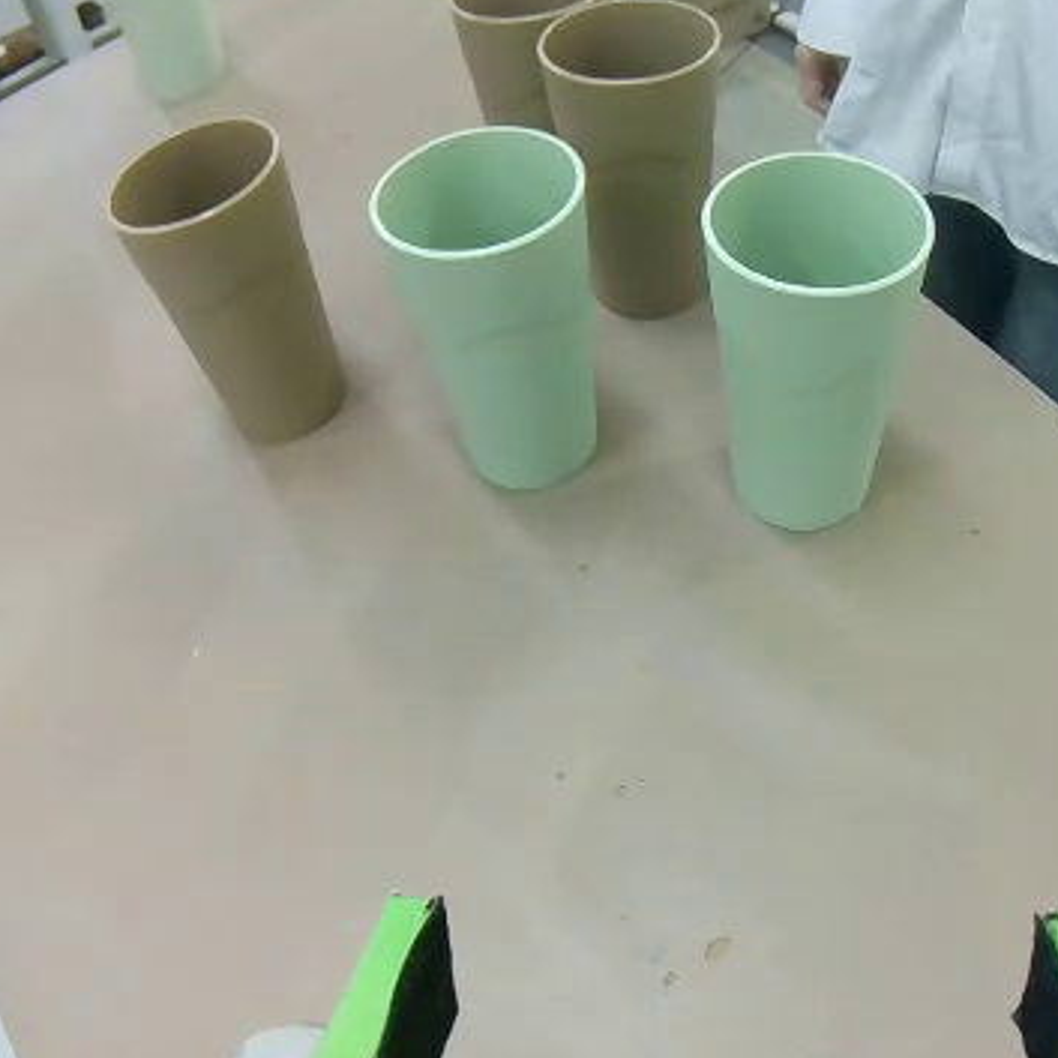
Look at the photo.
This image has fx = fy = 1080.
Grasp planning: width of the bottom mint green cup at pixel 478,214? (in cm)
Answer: 7.6 centimetres
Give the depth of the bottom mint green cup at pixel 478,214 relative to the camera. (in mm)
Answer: 462 millimetres
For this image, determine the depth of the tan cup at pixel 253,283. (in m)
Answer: 0.457 metres
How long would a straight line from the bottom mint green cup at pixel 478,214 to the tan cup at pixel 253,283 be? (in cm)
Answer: 10.9 centimetres
